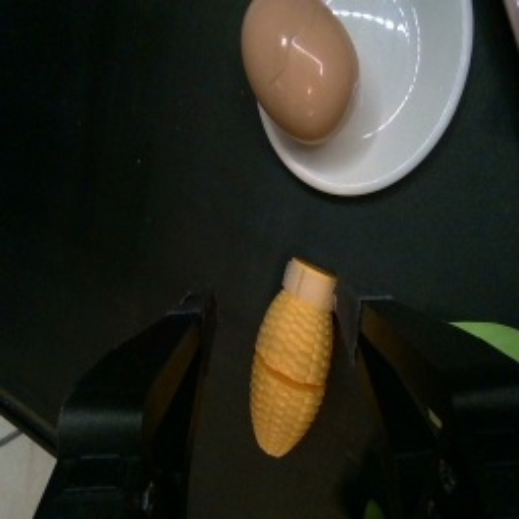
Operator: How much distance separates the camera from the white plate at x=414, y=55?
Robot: 145 mm
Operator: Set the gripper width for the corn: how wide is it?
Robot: 39 mm
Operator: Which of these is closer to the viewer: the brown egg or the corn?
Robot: the brown egg
